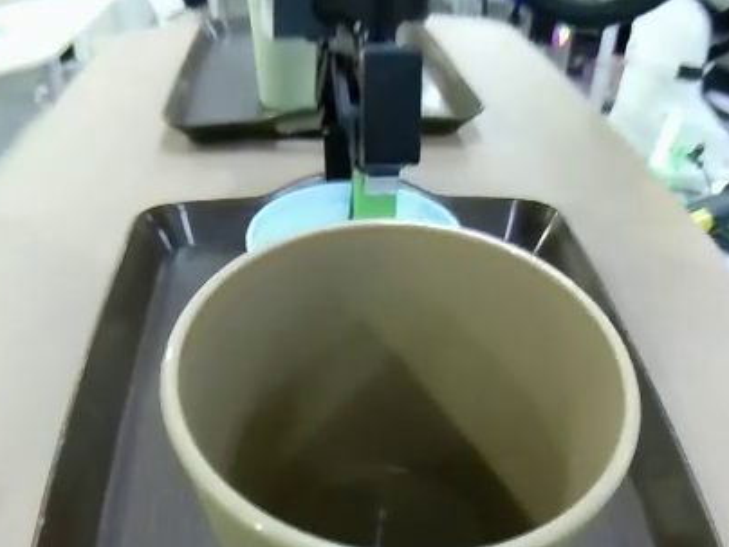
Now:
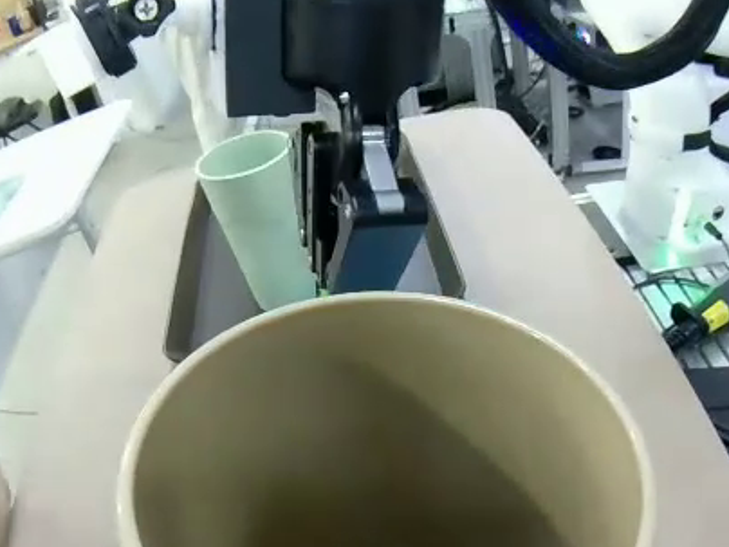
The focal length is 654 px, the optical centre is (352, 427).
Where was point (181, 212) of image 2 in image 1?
[179, 46]
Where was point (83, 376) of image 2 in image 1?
[62, 147]
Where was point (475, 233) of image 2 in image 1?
[483, 90]
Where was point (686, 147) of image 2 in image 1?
[680, 75]
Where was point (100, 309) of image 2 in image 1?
[86, 103]
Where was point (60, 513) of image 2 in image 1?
[18, 247]
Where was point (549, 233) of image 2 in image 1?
[555, 103]
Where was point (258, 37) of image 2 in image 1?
out of view
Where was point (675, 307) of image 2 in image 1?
hidden
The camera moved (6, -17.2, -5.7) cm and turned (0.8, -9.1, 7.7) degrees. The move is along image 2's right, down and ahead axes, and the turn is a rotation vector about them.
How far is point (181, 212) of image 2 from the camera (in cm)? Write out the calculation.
In image 1: (179, 46)
Lens distortion: too large to triangulate
Depth by eye ≈ 83.5 cm
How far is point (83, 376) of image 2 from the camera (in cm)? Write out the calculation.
In image 1: (62, 147)
Lens distortion: too large to triangulate
Depth by eye ≈ 63.9 cm
